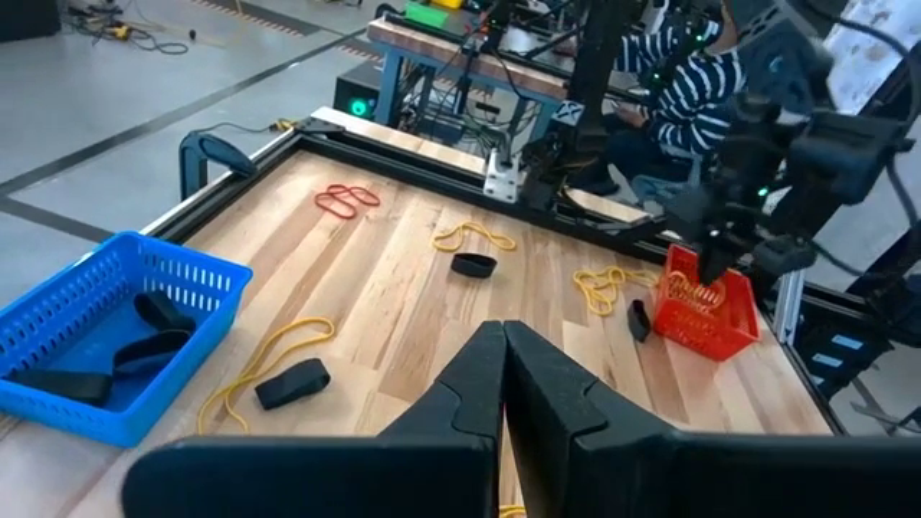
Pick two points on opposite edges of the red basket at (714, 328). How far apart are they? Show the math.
True size ≈ 12.1 cm
Opposite edges: (659, 285), (758, 330)
Size in the image = √((758 − 659)² + (330 − 285)²) = 109 px
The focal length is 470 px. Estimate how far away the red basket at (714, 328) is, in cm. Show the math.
Distance = focal length × true size / size in the image = 470 × 12.1 / 109 = 52.2 cm
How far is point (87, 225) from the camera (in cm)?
164.9
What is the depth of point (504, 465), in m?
0.369
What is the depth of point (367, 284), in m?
0.497
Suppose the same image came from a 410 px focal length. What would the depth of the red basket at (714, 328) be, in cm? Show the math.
Distance = focal length × true size / size in the image = 410 × 12.1 / 109 = 45.5 cm
